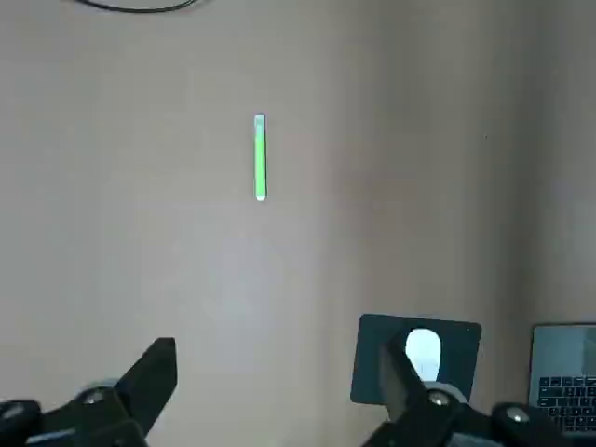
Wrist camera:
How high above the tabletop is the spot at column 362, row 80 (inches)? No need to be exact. 0in
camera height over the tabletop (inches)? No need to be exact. 23in
